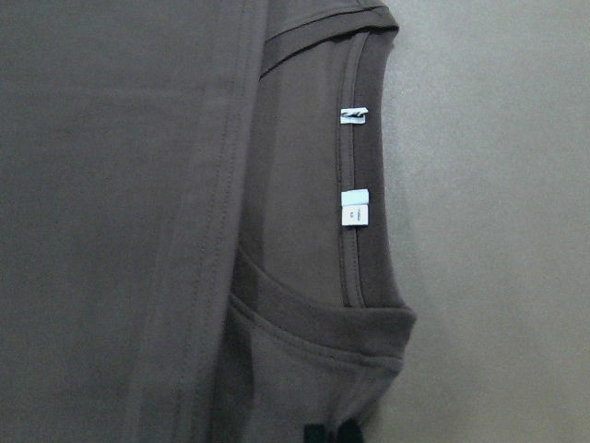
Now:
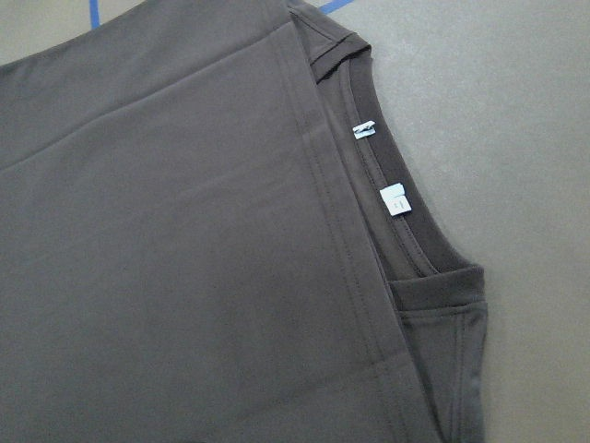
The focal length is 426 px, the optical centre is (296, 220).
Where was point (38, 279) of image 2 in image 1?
out of view
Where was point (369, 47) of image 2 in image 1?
[396, 29]
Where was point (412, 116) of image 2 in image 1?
[411, 125]
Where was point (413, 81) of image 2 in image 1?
[427, 88]
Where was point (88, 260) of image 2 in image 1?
out of view
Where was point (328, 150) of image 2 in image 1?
[303, 119]
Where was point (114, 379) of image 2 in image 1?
out of view
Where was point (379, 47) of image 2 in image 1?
[408, 33]
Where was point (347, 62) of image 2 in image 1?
[365, 34]
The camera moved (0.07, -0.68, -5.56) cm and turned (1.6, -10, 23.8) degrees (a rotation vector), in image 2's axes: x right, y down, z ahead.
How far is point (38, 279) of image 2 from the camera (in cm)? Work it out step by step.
In image 1: out of view, so can't triangulate
Depth by eye ~ 32.9 cm
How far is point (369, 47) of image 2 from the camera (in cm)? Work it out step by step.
In image 1: (396, 29)
Lens distortion: small
With the camera's turn undone = (396, 29) rotated by (-1.6, 10, -23.8) degrees = (386, -5)
Disparity in y = -5 - 47 = -52 px
Pixels from centre = -5 - 220 = -225 px
Depth = (focal length * move down - pixels from centre * move ahead) / disparity = (426 * (-0.68) - (-225) * (-5.56)) / (-52) = (-289.68 - 1251) / (-52) = -1540.68 / (-52) = 29.6 cm
